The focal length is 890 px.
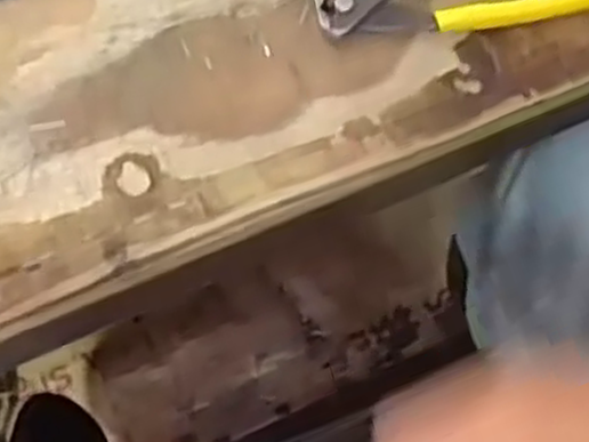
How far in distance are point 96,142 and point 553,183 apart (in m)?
0.24

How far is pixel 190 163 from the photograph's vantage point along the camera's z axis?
0.42 m

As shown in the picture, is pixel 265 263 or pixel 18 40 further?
pixel 265 263

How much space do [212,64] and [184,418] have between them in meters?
0.71

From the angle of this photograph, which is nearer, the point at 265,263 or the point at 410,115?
the point at 410,115

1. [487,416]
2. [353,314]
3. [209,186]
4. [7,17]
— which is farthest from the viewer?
[353,314]

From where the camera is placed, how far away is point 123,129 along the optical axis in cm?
43.6

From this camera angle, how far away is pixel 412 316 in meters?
1.11

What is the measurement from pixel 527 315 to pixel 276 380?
63.9 centimetres

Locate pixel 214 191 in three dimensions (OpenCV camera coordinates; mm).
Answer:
(-36, -14, 418)

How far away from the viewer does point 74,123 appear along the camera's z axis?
0.44m

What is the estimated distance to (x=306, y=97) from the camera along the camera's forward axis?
43.4cm

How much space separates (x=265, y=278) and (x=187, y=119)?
0.74 metres

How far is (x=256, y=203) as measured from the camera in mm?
416

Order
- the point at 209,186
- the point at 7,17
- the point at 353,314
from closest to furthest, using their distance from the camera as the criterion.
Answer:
the point at 209,186 < the point at 7,17 < the point at 353,314

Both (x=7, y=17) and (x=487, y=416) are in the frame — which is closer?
(x=487, y=416)

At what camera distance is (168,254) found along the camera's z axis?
41.0cm

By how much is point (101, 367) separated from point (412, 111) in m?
0.77

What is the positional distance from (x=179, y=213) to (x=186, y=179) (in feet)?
0.06

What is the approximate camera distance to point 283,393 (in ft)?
3.62

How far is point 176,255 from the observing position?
411 mm

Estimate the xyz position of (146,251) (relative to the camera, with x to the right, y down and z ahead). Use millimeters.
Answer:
(-63, 13, 410)

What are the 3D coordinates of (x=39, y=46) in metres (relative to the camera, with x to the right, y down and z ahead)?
(-0.123, -0.086, 0.454)
